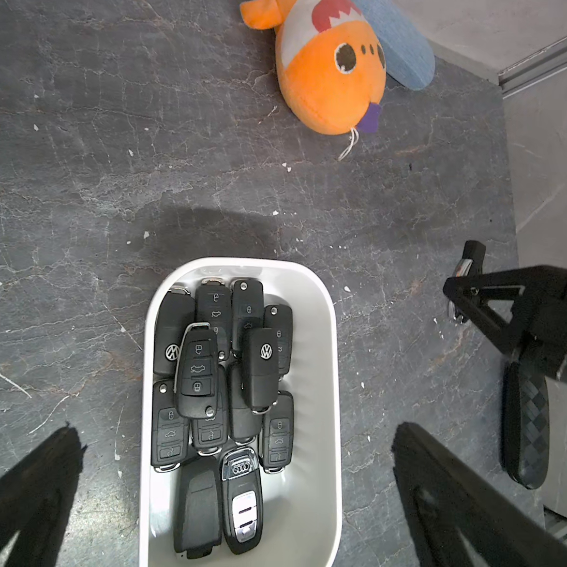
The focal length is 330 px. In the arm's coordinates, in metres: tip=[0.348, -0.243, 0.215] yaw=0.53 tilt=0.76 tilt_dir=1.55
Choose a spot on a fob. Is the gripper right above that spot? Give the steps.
Fob: pixel (243, 503)
Spot straight below the gripper: (147, 377)
Error right in the picture ≈ 0.097 m
Error up in the picture ≈ -0.115 m
Picture right, in the arm's axes = (cos(yaw), sin(yaw)) = (cos(0.53), sin(0.53)) = (0.863, 0.506)
Picture up, in the arm's axes = (-sin(yaw), cos(yaw)) = (-0.506, 0.863)
Move = error right × picture right + error up × picture up = 0.097 × (0.863, 0.506) + (-0.115) × (-0.506, 0.863) = (0.142, -0.050) m
Goal = tip + move = (0.348, -0.243) + (0.142, -0.050) = (0.490, -0.293) m
Distance to move = √(0.142² + (-0.050)²) = 0.151 m
Lined up (within 0.02 m)? 0.151 ≥ 0.02, so no
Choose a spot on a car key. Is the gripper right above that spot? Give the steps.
Car key: pixel (275, 447)
Spot straight below the gripper: (147, 377)
Error right in the picture ≈ 0.129 m
Error up in the picture ≈ -0.076 m
Picture right, in the arm's axes = (cos(yaw), sin(yaw)) = (cos(0.53), sin(0.53)) = (0.863, 0.506)
Picture up, in the arm's axes = (-sin(yaw), cos(yaw)) = (-0.506, 0.863)
Move = error right × picture right + error up × picture up = 0.129 × (0.863, 0.506) + (-0.076) × (-0.506, 0.863) = (0.150, 0.000) m
Goal = tip + move = (0.348, -0.243) + (0.150, 0.000) = (0.498, -0.243) m
Distance to move = √(0.150² + 0.000²) = 0.150 m
Lined up (within 0.02 m)? 0.150 ≥ 0.02, so no
